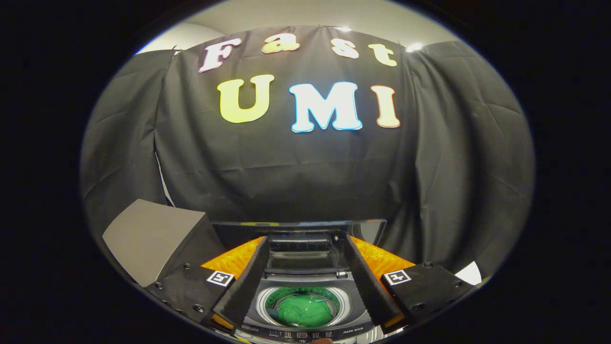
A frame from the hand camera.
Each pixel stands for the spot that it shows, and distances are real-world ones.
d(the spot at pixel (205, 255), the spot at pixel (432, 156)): 103 centimetres
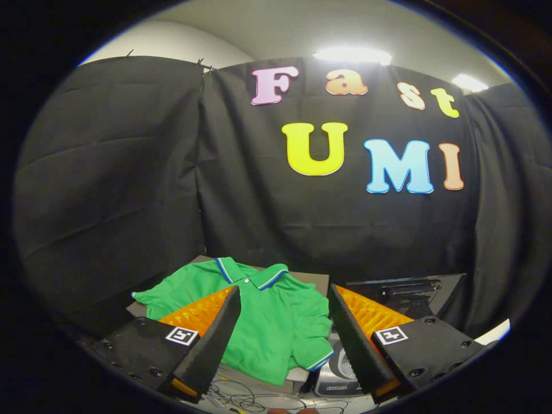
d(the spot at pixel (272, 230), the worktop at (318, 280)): 63 centimetres
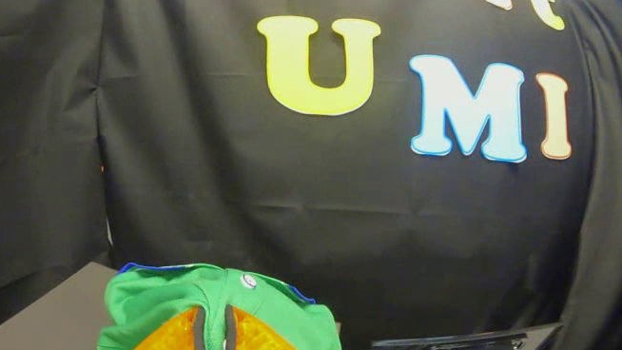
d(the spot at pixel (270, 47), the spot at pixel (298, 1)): 19 centimetres
